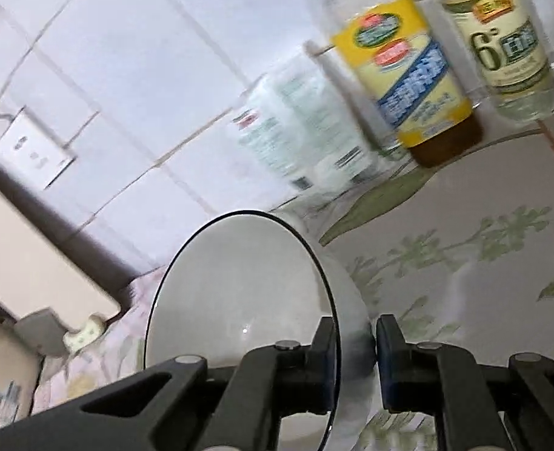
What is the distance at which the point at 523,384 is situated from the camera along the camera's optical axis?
7.3 cm

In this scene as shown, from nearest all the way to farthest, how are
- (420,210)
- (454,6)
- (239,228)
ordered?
(239,228) < (454,6) < (420,210)

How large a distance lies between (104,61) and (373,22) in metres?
0.271

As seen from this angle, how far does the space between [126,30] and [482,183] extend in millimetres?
356

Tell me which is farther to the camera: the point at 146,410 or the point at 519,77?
the point at 519,77

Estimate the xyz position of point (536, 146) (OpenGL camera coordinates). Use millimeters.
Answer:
(215, 67, -329)

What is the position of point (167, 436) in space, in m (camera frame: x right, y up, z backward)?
(-0.020, -0.035, -0.070)

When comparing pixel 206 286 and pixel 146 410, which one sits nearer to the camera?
pixel 146 410

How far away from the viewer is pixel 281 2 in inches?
14.30

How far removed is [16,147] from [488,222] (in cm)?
53.2

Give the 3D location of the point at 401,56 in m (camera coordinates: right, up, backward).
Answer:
(0.094, 0.133, -0.326)

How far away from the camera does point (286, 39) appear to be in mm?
389

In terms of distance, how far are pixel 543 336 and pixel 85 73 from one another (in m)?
0.473

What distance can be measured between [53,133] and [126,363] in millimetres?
303

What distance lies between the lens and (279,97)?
40.7 cm

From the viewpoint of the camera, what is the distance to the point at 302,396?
0.306 ft

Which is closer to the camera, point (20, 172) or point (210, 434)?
point (210, 434)

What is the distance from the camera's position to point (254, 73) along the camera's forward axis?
0.420 metres

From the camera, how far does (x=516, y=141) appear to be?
1.138 ft

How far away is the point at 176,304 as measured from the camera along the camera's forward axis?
19.8 centimetres

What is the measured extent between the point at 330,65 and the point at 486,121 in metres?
0.157

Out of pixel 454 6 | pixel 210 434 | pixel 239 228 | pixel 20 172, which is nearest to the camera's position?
pixel 210 434

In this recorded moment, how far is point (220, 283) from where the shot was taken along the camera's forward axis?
0.655 ft
